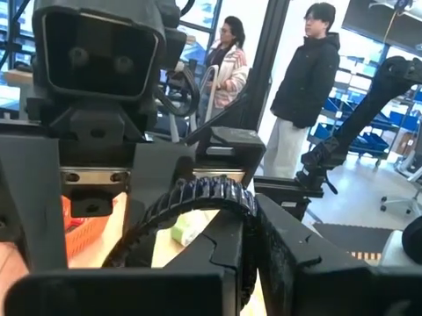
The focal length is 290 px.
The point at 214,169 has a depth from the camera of 17.2 centimetres.
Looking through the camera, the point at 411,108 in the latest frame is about 430.8 centimetres away.
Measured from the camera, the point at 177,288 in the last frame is 3.5 centimetres away.
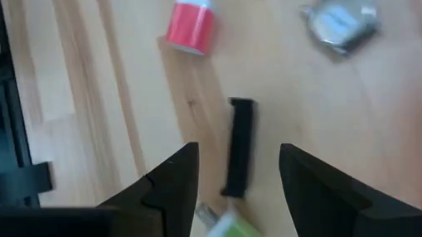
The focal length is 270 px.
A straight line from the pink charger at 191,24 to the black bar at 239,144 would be 9.0 centimetres long.
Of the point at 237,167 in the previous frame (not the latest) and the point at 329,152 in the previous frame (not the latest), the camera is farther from the point at 329,152 in the previous frame (not the latest).
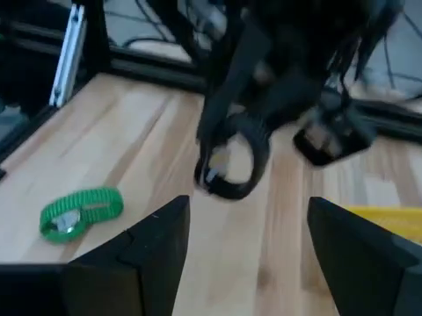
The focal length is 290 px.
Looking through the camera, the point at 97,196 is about 28.6 centimetres away.
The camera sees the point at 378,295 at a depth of 6.4 centimetres.
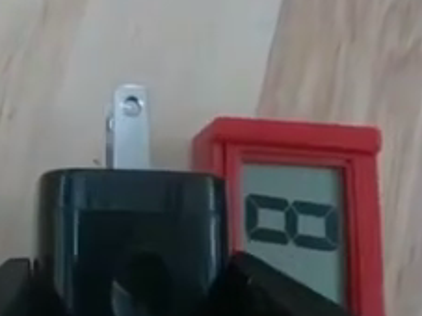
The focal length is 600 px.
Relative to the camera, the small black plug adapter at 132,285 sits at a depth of 9.3 centimetres.
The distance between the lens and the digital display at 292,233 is 12.2 centimetres.
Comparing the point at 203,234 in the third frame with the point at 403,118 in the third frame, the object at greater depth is the point at 403,118 in the third frame.
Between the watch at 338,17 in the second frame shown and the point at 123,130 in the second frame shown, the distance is 17.8 centimetres.
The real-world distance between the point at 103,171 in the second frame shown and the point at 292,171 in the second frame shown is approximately 17.7 centimetres.
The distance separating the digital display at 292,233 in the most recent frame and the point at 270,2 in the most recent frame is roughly 5.7 centimetres.
